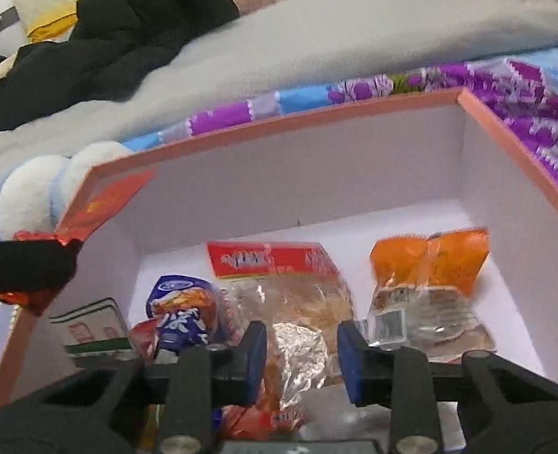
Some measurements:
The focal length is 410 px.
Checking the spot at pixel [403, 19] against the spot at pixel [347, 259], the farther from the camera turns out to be the spot at pixel [403, 19].
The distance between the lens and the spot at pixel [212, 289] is 12.1 in.
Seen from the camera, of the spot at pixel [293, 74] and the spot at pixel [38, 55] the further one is the spot at pixel [38, 55].
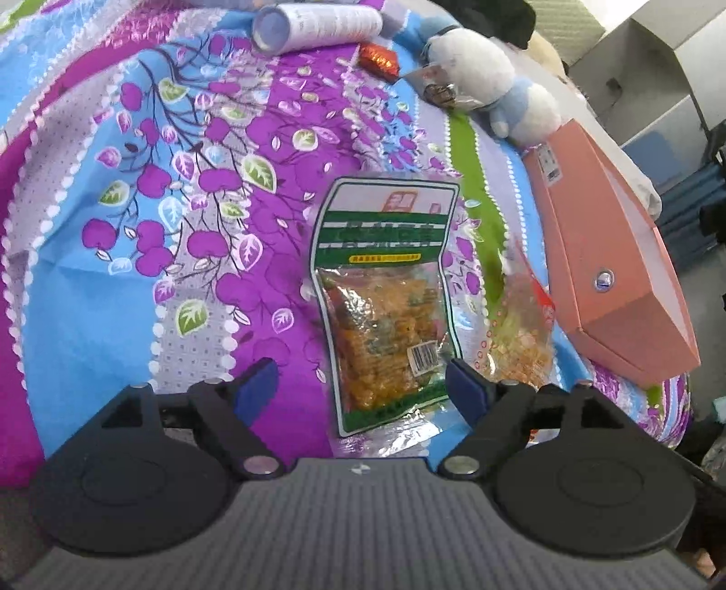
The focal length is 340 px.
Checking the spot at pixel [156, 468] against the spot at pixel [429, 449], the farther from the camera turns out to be the spot at pixel [429, 449].
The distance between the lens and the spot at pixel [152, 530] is 1.4 in.
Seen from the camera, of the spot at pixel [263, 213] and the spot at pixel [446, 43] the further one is the spot at pixel [446, 43].
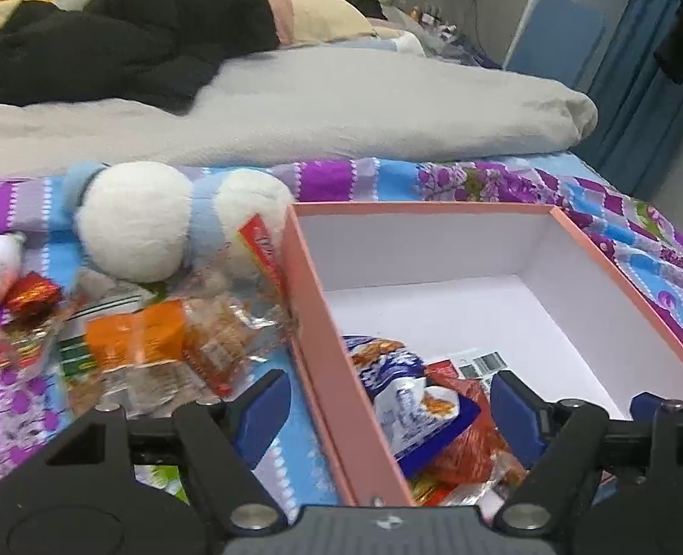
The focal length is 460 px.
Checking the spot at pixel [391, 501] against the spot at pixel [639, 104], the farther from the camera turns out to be the spot at pixel [639, 104].
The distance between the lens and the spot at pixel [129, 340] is 13.9 in.
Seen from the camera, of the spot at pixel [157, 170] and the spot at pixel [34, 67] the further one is the spot at pixel [34, 67].
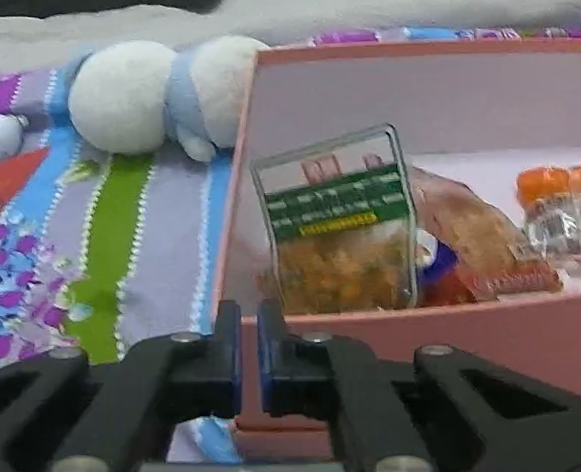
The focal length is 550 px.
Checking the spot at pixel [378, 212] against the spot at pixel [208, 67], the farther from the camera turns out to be the spot at pixel [208, 67].
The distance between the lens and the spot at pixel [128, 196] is 19.6 in.
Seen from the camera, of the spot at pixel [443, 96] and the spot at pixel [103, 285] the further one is the spot at pixel [443, 96].
